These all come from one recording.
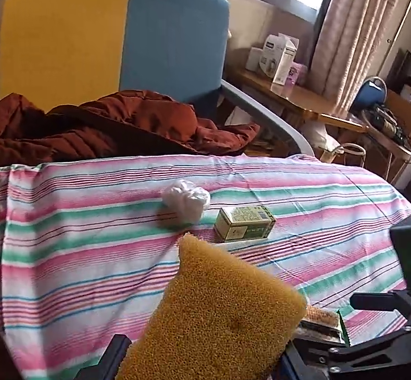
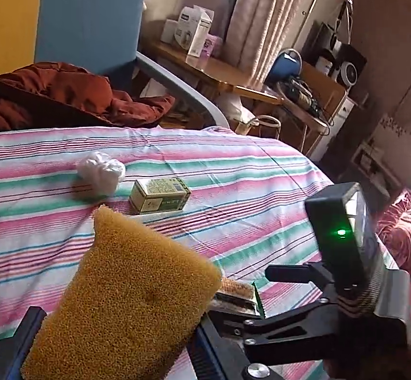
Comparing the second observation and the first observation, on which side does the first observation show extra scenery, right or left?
Left
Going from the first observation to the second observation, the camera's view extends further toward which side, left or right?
Right
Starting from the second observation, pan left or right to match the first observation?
Left
